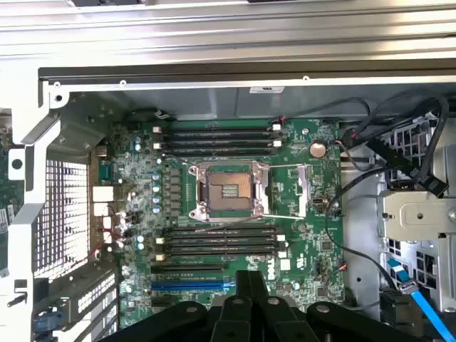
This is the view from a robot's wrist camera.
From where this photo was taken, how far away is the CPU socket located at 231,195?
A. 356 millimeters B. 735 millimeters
A. 356 millimeters
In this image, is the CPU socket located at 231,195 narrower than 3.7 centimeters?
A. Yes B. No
B. No
